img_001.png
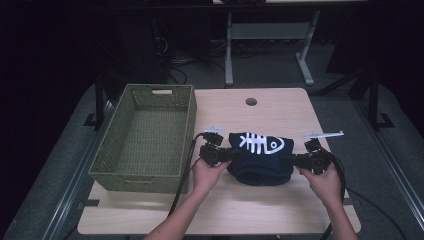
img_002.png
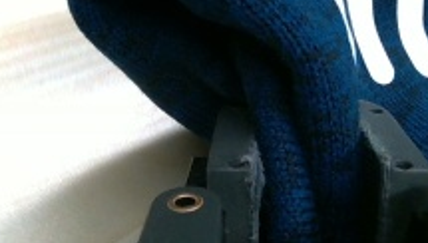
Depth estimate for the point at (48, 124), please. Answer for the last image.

167 millimetres

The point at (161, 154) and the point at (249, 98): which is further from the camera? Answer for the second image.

the point at (161, 154)

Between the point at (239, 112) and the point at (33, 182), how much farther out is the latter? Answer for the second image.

57 millimetres

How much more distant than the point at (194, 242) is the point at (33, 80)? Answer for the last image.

110 millimetres

